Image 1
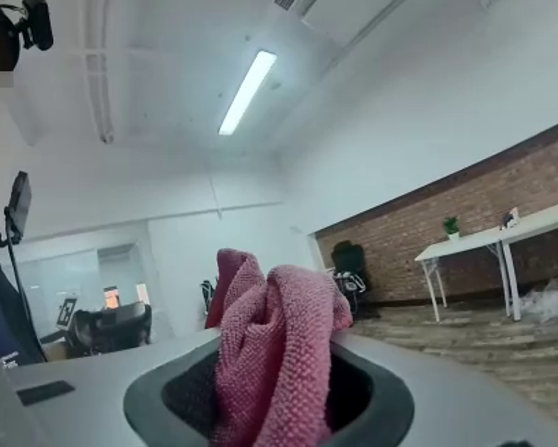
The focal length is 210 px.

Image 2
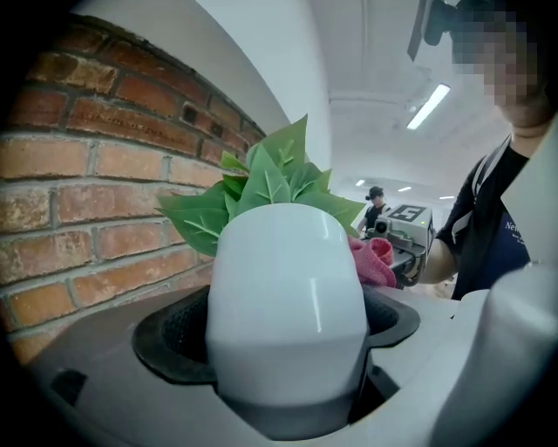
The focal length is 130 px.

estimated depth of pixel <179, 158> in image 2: 0.2 metres
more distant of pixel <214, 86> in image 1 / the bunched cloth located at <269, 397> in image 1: pixel <214, 86> in image 1
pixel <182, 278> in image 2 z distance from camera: 0.2 metres
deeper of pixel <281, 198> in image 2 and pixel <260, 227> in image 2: pixel <281, 198> in image 2
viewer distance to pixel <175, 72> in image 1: 2.0 metres
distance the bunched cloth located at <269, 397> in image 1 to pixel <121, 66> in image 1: 2.9 metres
